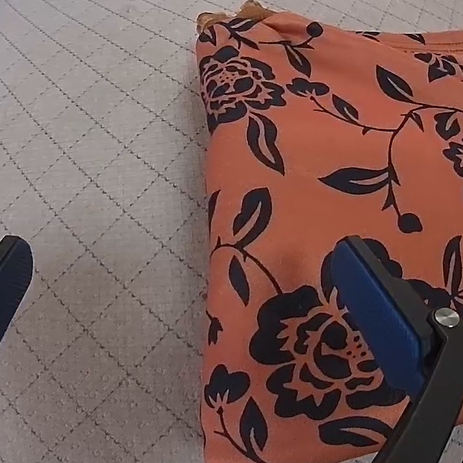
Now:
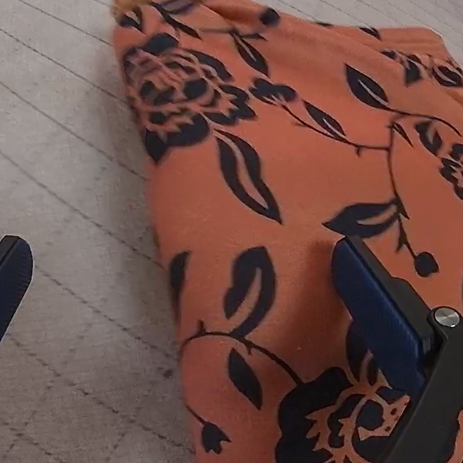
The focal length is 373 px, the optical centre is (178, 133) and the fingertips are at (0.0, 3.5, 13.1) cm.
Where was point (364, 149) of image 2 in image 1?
[371, 130]
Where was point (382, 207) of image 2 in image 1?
[376, 173]
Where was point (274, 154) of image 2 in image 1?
[290, 129]
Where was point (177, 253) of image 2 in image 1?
[213, 192]
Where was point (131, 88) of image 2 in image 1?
[203, 86]
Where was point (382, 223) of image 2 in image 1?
[372, 185]
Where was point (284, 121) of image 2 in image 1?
[308, 108]
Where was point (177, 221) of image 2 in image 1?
[216, 170]
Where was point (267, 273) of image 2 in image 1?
[266, 206]
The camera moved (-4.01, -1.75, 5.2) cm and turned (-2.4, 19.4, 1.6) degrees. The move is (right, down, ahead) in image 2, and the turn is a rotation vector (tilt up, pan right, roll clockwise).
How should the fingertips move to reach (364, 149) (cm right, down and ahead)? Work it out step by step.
Same point in image 1: (371, 130)
Lens distortion: large, but it mostly cancels out here
Corrected for the turn = (371, 130) rotated by (2.4, -19.4, -1.6) degrees = (230, 112)
Shift in x = 230 - 364 = -134 px
Pixels from centre = 230 - 178 = 52 px
Depth = (focal length × move right - pixels from centre × move ahead) / shift = (373 × (-4.01) - 52 × 5.2) / (-134) = (-1495.73 - 270.4) / (-134) = -1766.13 / (-134) = 13.2 cm
Right of the camera ≈ 7.2 cm
Down from the camera ≈ 0.6 cm
From the fingertips = (right, down, depth) - fingertips = (7.2, 0.6, 13.2) - (0.0, 3.5, 13.1) = (7.2, -2.9, 0.1) cm
Between the fingers? no
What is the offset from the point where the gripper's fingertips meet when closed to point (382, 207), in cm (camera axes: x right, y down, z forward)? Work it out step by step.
Same point in image 1: (376, 173)
Lens distortion: large, but it mostly cancels out here
Corrected for the turn = (376, 173) rotated by (2.4, -19.4, -1.6) degrees = (234, 150)
Shift in x = 234 - 382 = -148 px
Pixels from centre = 234 - 178 = 56 px
Depth = (focal length × move right - pixels from centre × move ahead) / shift = (373 × (-4.01) - 56 × 5.2) / (-148) = (-1495.73 - 291.2) / (-148) = -1786.93 / (-148) = 12.1 cm
Right of the camera ≈ 7.5 cm
Down from the camera ≈ 2.7 cm
From the fingertips = (right, down, depth) - fingertips = (7.5, 2.7, 12.1) - (0.0, 3.5, 13.1) = (7.5, -0.8, -1.0) cm
Between the fingers? no
